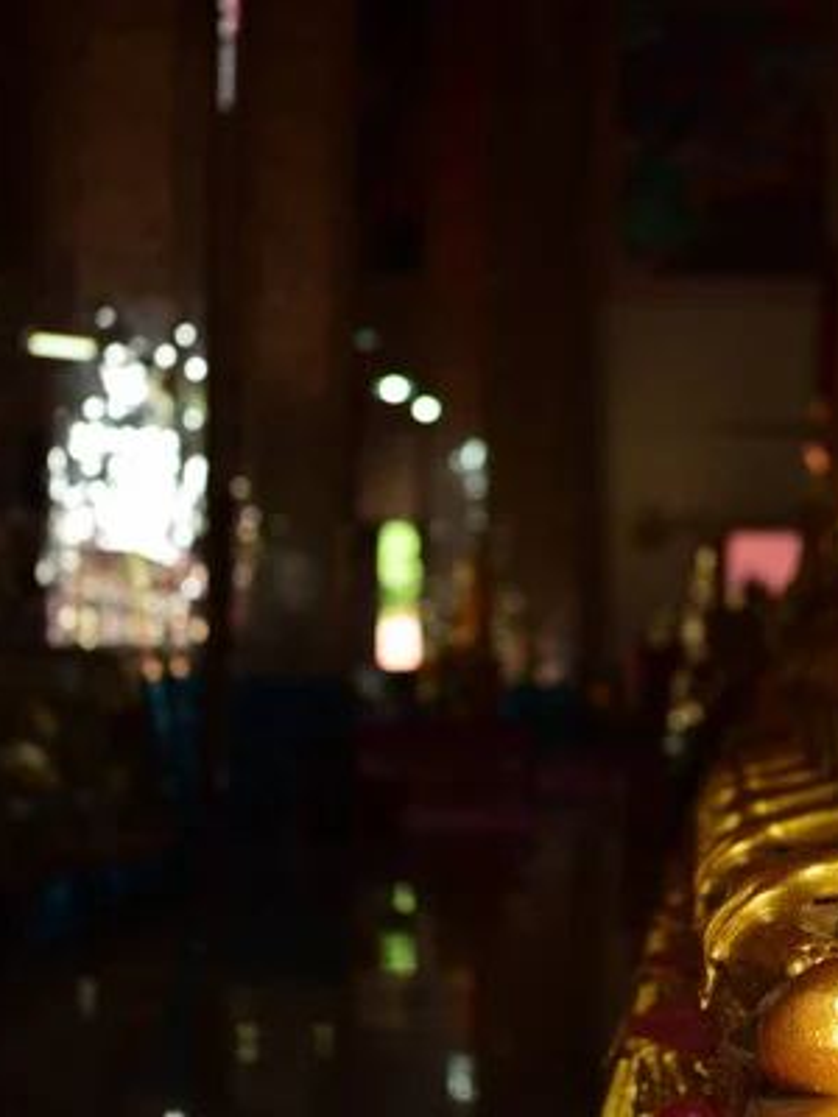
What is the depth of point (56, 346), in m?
8.34
